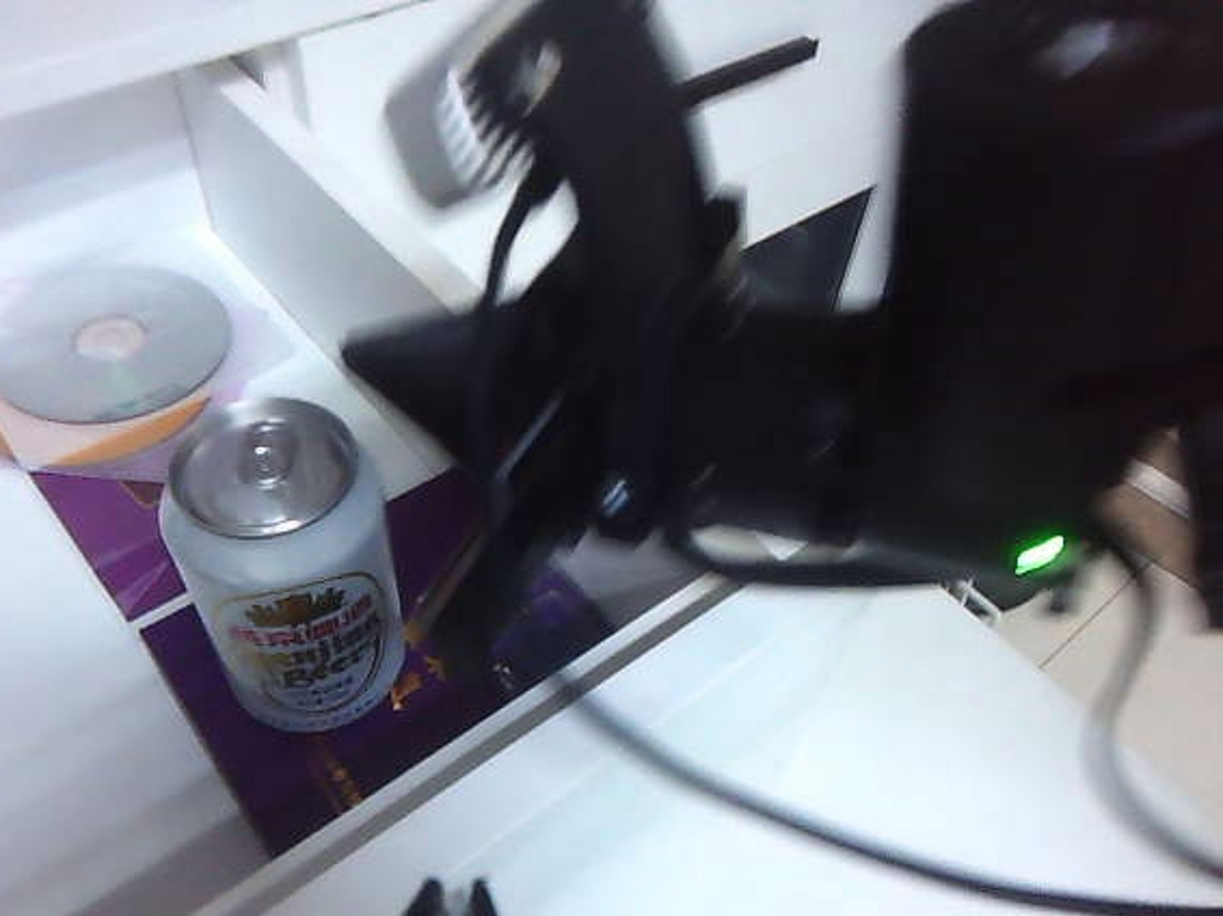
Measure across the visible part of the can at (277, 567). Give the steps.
Real size ≈ 6.4 cm
Edge pixels: (196, 605), (383, 520)
Size in the image = sqrt((383 - 196)^2 + (605 - 520)^2) = 205 px
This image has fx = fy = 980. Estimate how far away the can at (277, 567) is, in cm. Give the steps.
Distance from the camera = focal length * real size / size in the image = 980 * 6.4 / 205 = 30.6 cm
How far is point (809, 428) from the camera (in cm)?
21.0
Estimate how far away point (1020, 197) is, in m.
0.153
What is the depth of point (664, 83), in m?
0.204
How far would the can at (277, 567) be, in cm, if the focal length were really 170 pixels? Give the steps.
Distance from the camera = focal length * real size / size in the image = 170 * 6.4 / 205 = 5.3 cm
